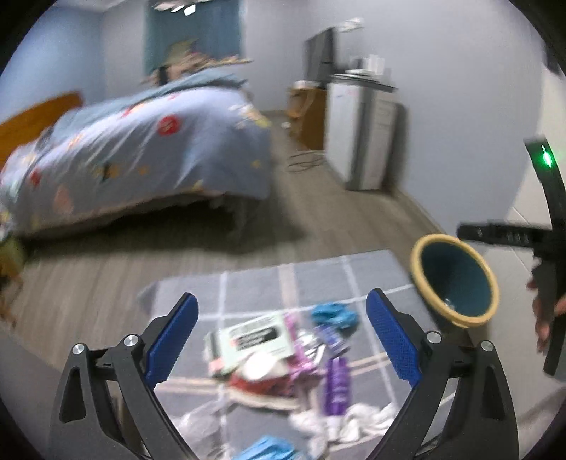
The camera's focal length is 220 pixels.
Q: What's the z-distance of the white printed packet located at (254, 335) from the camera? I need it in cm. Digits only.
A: 28.4
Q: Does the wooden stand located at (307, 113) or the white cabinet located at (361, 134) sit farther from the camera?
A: wooden stand
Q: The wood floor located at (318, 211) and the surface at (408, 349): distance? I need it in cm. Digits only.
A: 93.1
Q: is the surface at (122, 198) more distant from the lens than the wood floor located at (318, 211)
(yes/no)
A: no
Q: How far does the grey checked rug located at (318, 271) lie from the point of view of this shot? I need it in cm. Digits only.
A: 42.3
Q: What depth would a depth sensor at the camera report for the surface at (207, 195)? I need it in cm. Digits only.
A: 68.8
